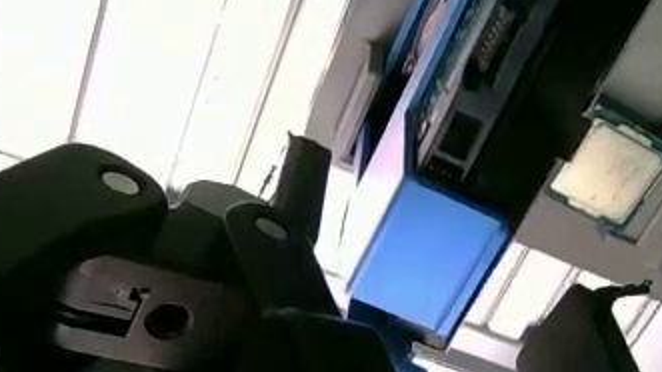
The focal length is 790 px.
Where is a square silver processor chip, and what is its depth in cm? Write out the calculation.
Location: (615, 171)
Edges: (583, 211), (635, 136)
Apparent size = sqrt((635 - 583)^2 + (211 - 136)^2) = 91 px
Real size ≈ 3.2 cm
Depth = focal length * real size / apparent size = 790 * 3.2 / 91 = 27.8 cm
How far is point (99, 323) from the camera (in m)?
0.099
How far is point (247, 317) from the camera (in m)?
0.100
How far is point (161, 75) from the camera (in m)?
0.285
